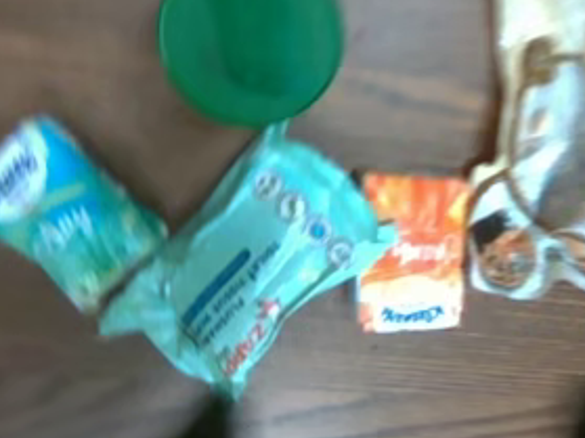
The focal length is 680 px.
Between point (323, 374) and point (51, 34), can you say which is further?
point (323, 374)

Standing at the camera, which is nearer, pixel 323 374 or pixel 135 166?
pixel 135 166

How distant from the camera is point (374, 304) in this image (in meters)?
0.317

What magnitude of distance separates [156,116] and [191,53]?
3.64 inches

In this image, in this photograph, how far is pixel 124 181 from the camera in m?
0.329

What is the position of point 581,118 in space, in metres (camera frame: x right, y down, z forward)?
(0.141, -0.049, 0.314)

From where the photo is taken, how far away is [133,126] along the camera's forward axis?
0.324m

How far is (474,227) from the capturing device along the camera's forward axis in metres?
0.315

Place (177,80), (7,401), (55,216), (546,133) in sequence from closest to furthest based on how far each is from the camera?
1. (177,80)
2. (55,216)
3. (546,133)
4. (7,401)

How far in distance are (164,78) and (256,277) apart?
0.101m

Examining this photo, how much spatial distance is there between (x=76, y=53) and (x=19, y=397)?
0.542ft

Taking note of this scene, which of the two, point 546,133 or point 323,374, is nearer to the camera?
point 546,133

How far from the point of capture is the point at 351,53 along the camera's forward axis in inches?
12.59

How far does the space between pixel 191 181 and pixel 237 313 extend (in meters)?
0.068

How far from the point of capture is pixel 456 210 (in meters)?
0.312

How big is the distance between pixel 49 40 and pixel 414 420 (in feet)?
0.842

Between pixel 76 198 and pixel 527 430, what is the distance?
0.258m

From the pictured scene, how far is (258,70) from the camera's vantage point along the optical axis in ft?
0.780

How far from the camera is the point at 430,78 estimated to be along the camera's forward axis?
0.323 m

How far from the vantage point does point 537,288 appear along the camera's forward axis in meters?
0.320

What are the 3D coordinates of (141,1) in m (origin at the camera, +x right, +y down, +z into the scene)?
(-0.067, -0.099, 0.313)

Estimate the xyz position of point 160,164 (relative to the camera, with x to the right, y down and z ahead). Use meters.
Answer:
(-0.060, -0.026, 0.328)

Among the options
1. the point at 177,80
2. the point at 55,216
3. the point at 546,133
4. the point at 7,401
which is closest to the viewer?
the point at 177,80
